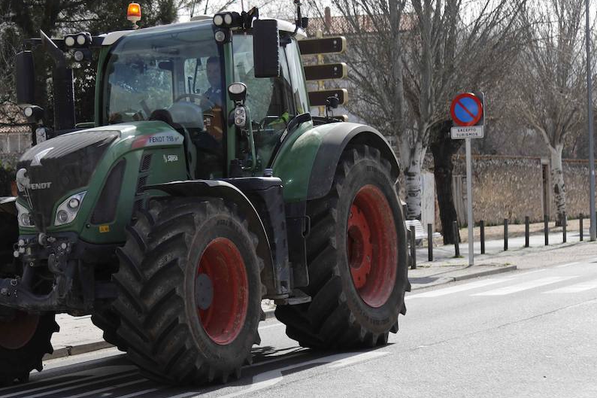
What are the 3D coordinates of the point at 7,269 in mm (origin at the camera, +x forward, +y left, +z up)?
(9368, 2278, -556)

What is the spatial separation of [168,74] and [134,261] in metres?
2.37

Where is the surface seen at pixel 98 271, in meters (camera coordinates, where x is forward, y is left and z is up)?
(9.06, 1.51, -0.55)

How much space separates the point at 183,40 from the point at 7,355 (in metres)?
2.94

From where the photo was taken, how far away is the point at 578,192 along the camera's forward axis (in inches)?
1898

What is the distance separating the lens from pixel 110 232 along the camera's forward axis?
8800 millimetres

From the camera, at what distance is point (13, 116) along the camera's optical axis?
29.2m

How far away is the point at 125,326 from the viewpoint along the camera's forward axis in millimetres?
8287

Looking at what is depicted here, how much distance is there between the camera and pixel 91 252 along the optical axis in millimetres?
8664

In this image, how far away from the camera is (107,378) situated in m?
9.94

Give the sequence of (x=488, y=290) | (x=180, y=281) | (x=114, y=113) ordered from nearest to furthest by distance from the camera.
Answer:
(x=180, y=281) → (x=114, y=113) → (x=488, y=290)

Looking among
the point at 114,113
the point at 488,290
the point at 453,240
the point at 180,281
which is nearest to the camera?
the point at 180,281

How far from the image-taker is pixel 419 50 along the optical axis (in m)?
27.4

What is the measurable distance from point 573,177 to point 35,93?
131ft

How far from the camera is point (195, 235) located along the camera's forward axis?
8400mm

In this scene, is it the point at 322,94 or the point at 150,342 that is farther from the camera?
the point at 322,94

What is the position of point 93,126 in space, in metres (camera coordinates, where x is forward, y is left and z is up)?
(10.15, 1.73, 0.61)

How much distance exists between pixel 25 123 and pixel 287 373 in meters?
21.5

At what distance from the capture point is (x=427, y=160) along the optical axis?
42892 mm

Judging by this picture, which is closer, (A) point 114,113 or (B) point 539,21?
(A) point 114,113

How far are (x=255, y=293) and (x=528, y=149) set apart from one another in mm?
54261

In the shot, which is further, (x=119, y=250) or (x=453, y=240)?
(x=453, y=240)

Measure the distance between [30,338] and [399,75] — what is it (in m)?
18.2
